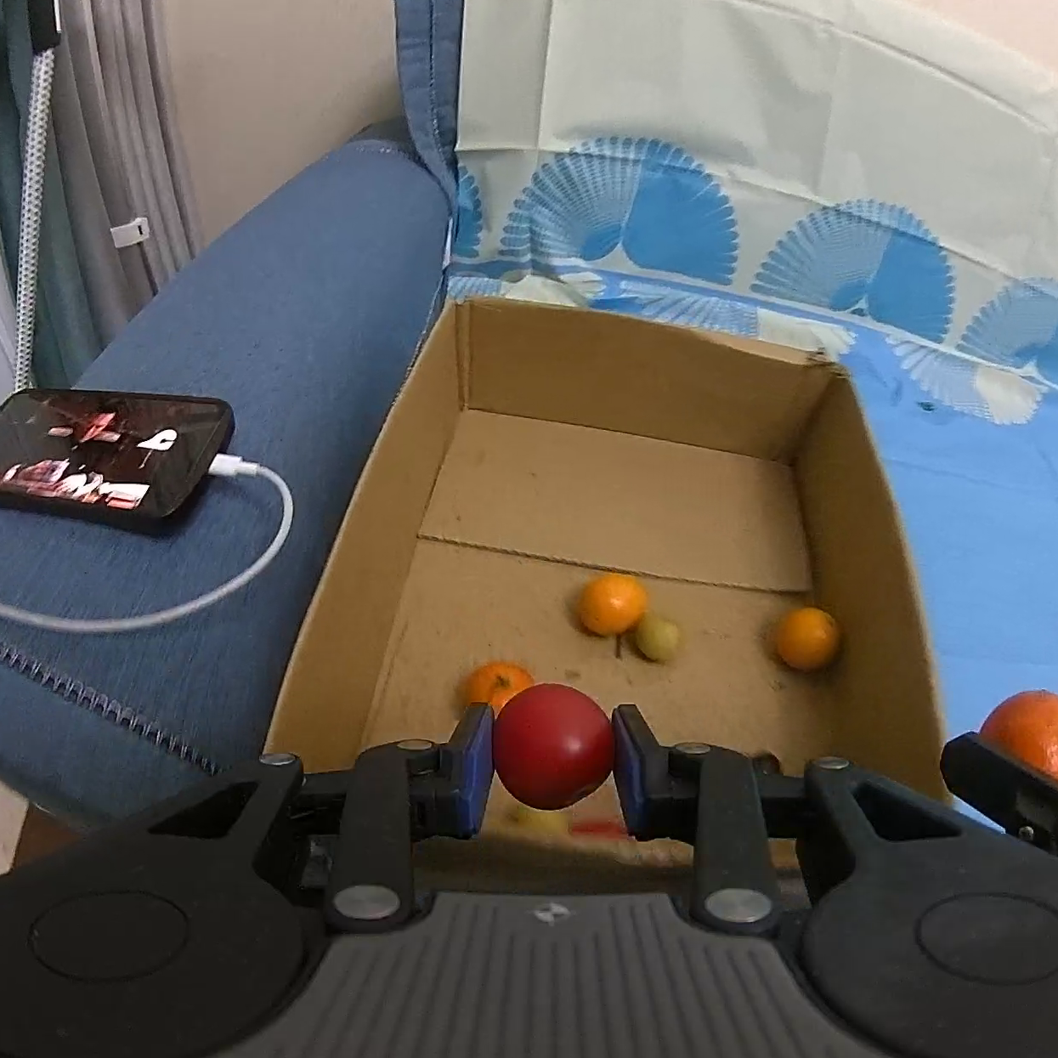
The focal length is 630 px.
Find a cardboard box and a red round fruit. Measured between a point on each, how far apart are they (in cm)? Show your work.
Cardboard box: at (546, 448), depth ~ 46.9 cm
Red round fruit: at (551, 739), depth ~ 12.8 cm
Gap in the image plane ~ 12.5 cm
Depth gap = 46.9 - 12.8 = 34.1 cm
Total distance = sqrt(gap in the image plane**2 + depth gap**2) = sqrt(12.5**2 + 34.1**2) = 36.3 cm
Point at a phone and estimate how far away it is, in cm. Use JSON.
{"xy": [121, 459], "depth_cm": 24.0}
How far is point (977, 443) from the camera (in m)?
0.58
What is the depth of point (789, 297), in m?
0.67
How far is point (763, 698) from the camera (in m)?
0.36
